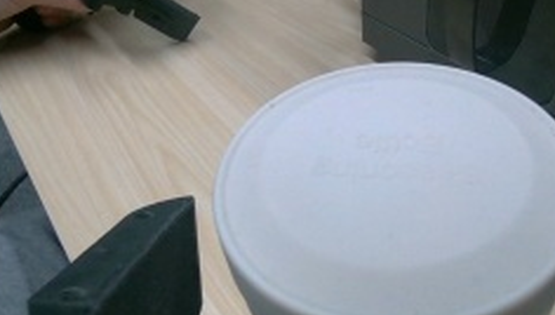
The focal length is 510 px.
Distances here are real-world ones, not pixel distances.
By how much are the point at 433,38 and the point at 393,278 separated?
0.20 meters

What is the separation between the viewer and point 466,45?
0.20 meters

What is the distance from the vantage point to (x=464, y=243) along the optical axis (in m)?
0.09

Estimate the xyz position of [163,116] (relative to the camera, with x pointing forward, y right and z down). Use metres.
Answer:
(0.308, -0.064, -0.023)

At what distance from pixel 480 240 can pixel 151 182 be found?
8.11 inches

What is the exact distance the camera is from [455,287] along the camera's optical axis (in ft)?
0.27

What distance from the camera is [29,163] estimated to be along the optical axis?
0.30 metres

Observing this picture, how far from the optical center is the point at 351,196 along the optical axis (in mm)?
100

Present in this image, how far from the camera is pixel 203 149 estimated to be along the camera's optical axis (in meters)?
0.28

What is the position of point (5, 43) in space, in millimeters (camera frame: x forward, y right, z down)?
(400, -191, -80)

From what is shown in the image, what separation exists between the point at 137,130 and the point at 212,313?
133mm

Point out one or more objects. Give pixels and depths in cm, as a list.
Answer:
- jar (398, 238): 9.1 cm

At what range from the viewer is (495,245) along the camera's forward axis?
0.09 meters

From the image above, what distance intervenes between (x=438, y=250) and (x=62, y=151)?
0.26 m

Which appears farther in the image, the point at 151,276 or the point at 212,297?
the point at 212,297

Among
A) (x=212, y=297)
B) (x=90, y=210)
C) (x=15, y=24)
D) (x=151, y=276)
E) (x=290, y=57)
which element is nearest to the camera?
(x=151, y=276)

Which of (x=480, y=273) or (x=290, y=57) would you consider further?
(x=290, y=57)

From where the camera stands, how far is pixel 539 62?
8.35 inches
